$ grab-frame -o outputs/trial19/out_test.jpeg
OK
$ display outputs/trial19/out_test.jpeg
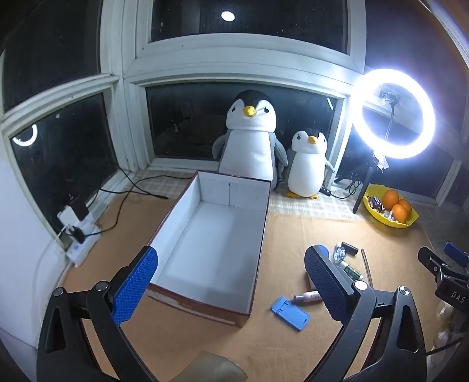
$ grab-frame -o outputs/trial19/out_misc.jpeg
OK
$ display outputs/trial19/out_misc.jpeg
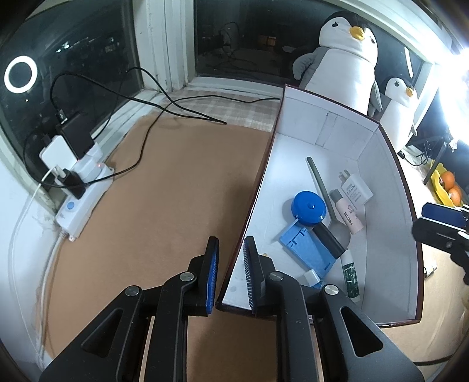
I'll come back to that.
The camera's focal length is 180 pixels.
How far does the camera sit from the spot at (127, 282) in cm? Around 16.7 centimetres
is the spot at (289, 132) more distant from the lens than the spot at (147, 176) Yes
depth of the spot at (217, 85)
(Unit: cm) Around 42.5 centimetres
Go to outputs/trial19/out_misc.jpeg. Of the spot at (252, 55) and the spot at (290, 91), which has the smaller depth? The spot at (290, 91)
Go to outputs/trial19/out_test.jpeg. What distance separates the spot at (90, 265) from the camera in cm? Around 31.4 centimetres
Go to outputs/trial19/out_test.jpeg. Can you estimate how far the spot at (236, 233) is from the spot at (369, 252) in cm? Around 38.2 centimetres
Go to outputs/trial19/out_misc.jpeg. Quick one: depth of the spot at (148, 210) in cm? Around 22.3 centimetres
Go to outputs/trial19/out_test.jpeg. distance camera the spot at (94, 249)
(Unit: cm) Around 35.2 centimetres
